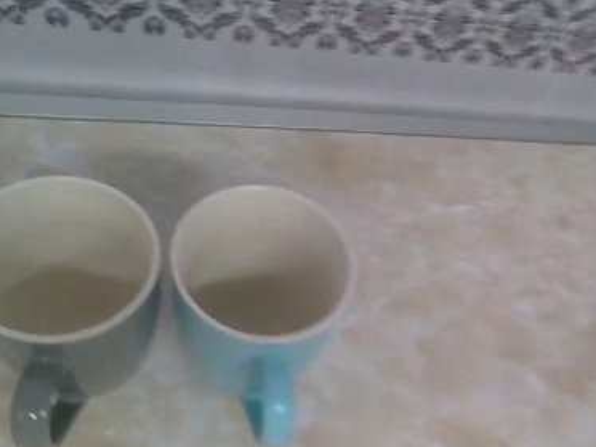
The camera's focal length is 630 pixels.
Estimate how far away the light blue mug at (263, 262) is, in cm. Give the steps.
True size ~ 10.1 cm
Endpoints: (212, 381), (294, 193)
Apparent size = sqrt((294 - 212)**2 + (381 - 193)**2) = 205 px
Distance = focal length * true size / apparent size = 630 * 10.1 / 205 = 31.0 cm
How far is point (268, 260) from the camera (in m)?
0.326
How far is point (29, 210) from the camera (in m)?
0.276
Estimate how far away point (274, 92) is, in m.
0.486
